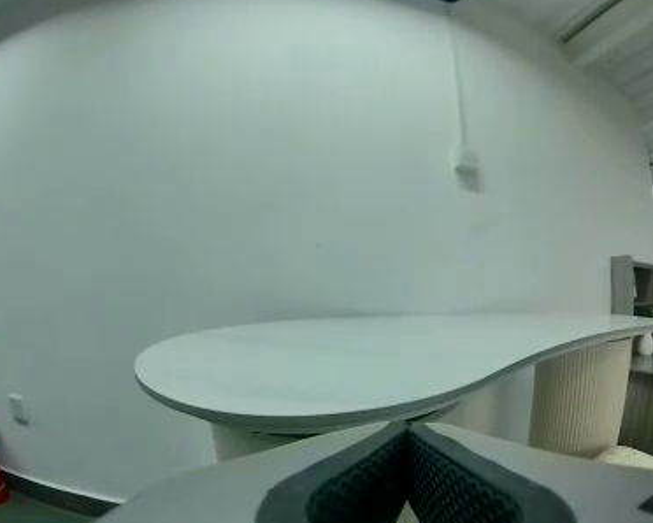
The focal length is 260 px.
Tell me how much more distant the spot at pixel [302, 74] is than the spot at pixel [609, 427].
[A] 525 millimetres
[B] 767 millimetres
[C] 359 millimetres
A
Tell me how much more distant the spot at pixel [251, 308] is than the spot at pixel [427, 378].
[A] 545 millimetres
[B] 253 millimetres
A
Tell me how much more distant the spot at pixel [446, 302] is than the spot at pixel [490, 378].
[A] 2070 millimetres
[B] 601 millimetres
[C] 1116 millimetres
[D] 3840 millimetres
B
